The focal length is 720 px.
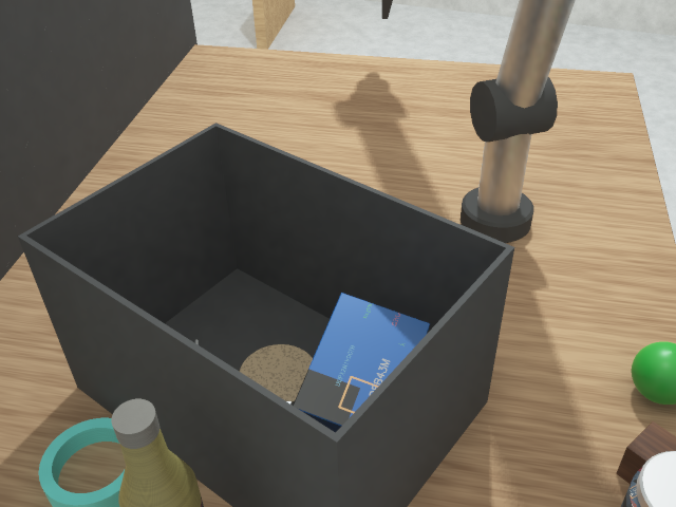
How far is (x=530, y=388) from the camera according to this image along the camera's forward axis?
801mm

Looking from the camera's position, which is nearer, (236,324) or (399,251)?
(399,251)

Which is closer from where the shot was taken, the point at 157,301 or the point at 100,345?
the point at 100,345

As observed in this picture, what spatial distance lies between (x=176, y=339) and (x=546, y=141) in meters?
0.83

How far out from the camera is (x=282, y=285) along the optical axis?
0.91 m

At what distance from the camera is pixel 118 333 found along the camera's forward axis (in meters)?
0.64

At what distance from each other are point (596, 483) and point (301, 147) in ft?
2.33

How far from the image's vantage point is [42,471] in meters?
0.70

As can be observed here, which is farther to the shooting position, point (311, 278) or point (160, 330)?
point (311, 278)

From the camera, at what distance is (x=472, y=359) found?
0.68 meters

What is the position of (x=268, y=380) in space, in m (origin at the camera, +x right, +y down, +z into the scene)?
(-0.078, 0.143, 0.808)

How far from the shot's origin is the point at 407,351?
0.69 meters

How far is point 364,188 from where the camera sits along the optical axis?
72.1 cm

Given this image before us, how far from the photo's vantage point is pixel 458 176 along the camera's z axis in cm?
112.2

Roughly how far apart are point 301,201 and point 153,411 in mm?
351

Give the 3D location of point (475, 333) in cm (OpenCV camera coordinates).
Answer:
(12.5, 7.2, 65.2)

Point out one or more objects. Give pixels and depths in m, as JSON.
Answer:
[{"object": "box", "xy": [355, 358], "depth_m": 0.681}, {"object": "ball", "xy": [656, 372], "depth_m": 0.745}, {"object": "coaster", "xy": [278, 369], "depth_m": 0.821}]

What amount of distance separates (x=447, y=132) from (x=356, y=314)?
605 millimetres
